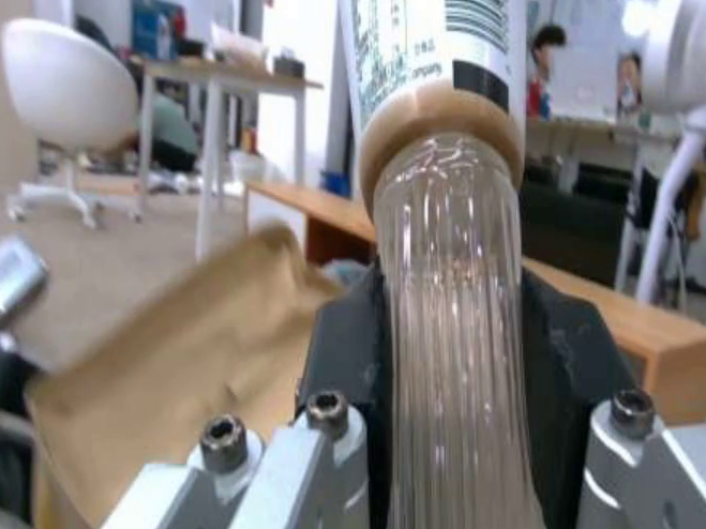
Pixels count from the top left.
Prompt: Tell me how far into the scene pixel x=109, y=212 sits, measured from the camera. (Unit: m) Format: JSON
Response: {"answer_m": 3.56}

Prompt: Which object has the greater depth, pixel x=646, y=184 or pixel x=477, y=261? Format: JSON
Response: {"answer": "pixel x=646, y=184"}

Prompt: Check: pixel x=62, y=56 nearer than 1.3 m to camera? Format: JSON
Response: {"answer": false}

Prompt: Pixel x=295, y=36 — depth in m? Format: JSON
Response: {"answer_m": 4.38}

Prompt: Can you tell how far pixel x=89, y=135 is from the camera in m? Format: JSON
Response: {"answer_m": 3.13}

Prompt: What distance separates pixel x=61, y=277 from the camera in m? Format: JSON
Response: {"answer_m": 2.30}

